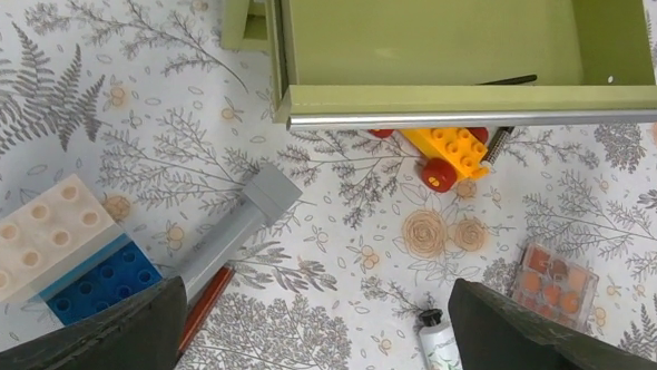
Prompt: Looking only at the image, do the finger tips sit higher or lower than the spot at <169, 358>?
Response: Higher

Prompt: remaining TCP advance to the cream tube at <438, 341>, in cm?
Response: 8.3

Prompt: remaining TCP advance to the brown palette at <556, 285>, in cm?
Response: 14.4

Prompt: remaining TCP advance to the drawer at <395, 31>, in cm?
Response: 21.9

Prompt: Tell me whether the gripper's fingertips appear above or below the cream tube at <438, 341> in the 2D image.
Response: Above

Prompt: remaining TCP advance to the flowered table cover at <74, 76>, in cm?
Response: 21.8

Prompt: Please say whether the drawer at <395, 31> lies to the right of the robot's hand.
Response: Yes

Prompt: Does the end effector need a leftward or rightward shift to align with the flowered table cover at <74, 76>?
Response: left

